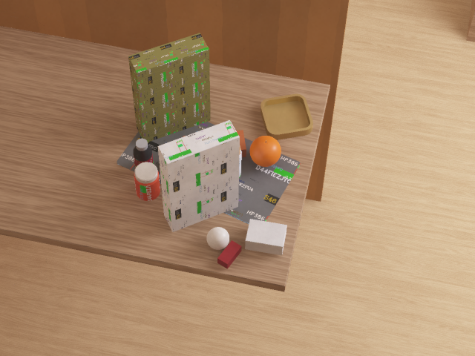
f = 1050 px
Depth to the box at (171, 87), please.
2.67 m
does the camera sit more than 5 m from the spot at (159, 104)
No
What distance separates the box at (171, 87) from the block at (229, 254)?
0.45 m
